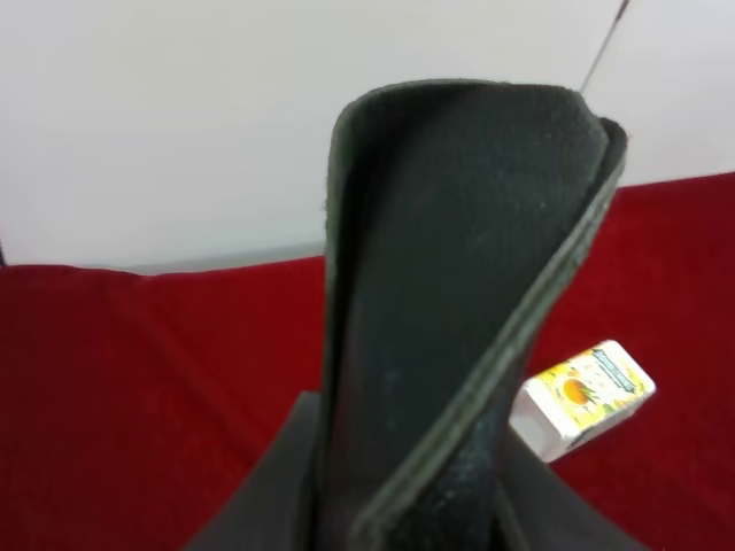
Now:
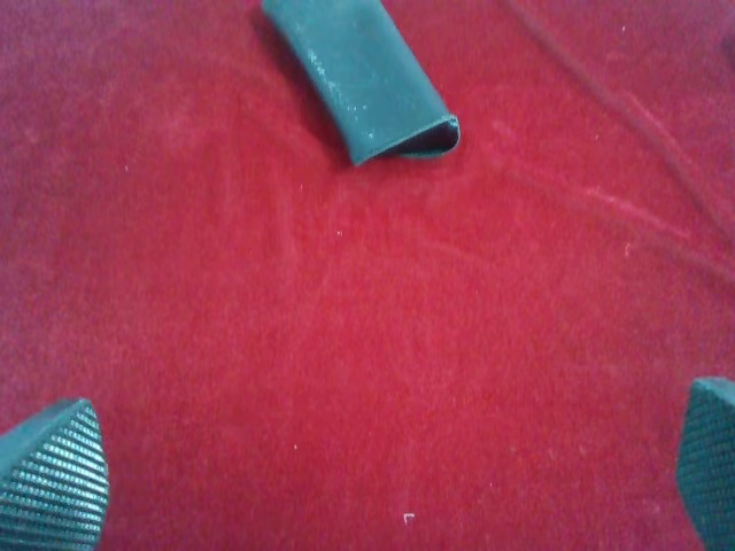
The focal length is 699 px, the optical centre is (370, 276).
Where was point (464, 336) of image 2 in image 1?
out of view
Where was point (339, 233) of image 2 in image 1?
out of view
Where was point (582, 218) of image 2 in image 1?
out of view
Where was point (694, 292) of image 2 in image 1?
out of view
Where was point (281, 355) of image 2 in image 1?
out of view
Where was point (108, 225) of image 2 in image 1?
out of view
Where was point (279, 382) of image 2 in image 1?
out of view
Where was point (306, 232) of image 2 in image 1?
out of view
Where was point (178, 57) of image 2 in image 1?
out of view
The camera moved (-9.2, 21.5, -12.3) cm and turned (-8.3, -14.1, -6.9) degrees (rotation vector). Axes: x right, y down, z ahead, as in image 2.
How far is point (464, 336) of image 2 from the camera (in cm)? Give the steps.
Same point in image 1: out of view, so can't triangulate
Depth ~ 40.0 cm
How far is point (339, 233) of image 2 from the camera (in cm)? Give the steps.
Same point in image 1: out of view, so can't triangulate
Depth ~ 42.6 cm
